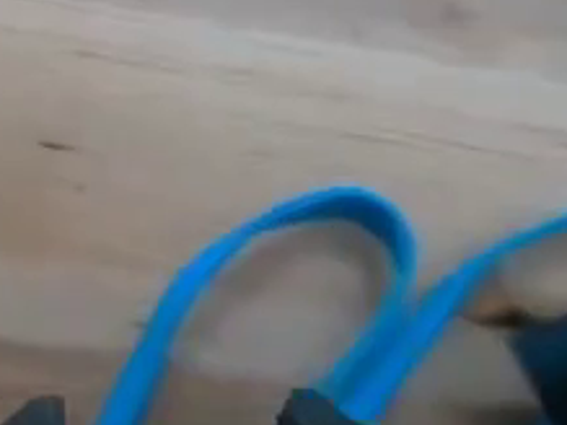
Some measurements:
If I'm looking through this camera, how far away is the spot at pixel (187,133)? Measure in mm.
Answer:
137 mm, roughly.
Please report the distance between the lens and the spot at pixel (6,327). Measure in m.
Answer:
About 0.121 m.
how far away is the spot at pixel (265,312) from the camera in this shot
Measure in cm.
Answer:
Around 13.3 cm.
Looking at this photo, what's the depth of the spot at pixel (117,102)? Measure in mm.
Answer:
135 mm.
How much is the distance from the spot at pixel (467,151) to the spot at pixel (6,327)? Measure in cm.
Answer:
Roughly 8.1 cm in a straight line.
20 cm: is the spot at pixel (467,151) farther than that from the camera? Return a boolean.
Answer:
false
